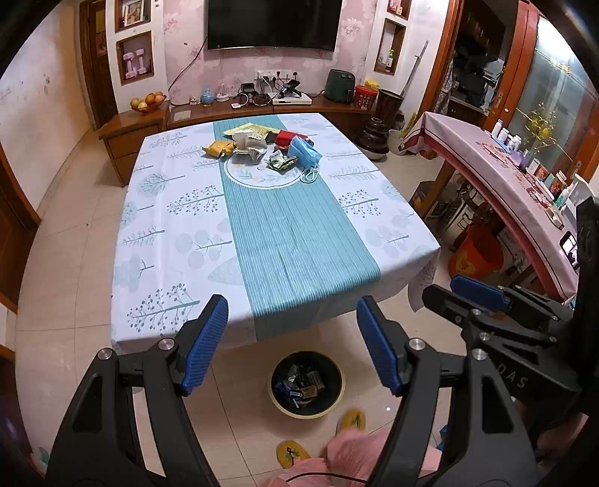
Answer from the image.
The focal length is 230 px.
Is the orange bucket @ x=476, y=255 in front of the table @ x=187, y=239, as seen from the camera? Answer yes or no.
No

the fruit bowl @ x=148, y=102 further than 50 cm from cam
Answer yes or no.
Yes

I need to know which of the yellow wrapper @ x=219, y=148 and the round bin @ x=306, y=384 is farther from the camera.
The round bin

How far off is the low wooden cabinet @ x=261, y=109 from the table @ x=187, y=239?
1.482 m

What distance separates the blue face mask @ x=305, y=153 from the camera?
0.526 m

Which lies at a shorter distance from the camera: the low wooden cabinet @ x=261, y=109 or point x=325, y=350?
Point x=325, y=350

